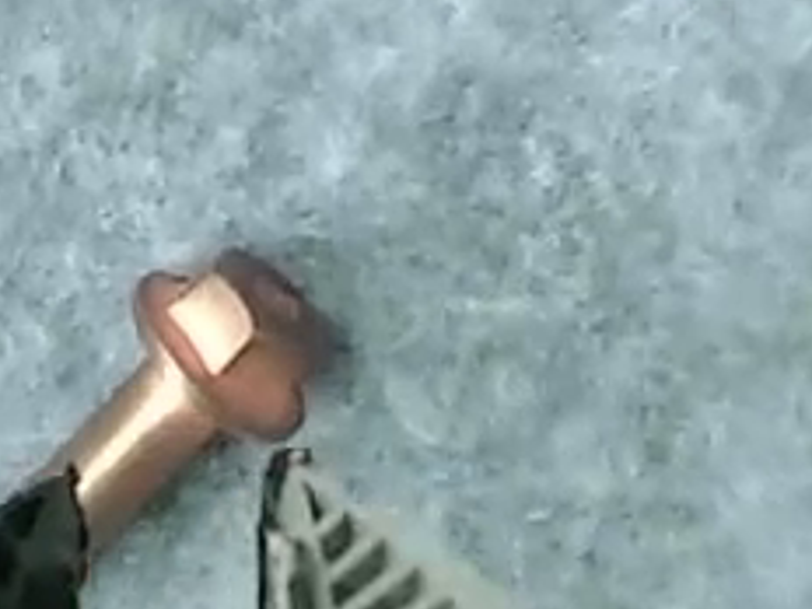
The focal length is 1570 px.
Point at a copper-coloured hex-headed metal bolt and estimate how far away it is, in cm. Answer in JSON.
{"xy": [232, 334], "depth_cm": 14.3}
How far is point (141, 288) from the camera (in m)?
0.15
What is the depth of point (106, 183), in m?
0.15
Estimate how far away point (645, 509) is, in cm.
16.2
